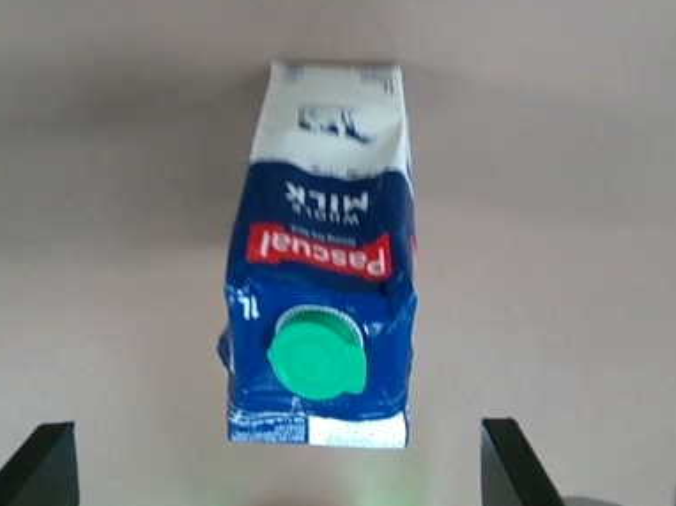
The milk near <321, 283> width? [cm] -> 7.2
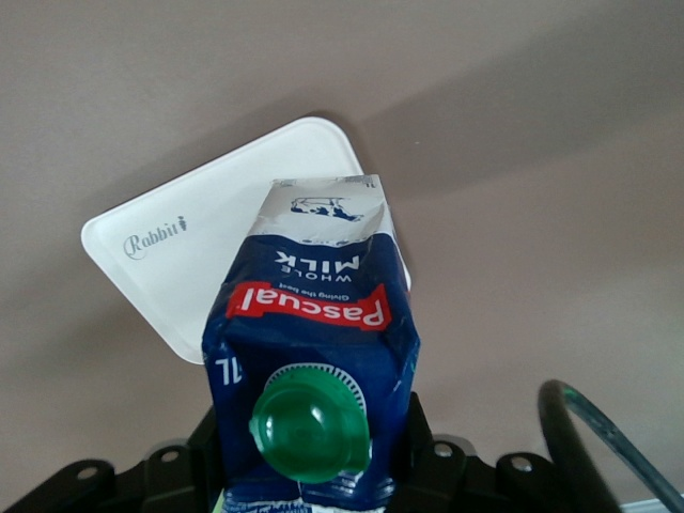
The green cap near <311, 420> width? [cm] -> 3.1
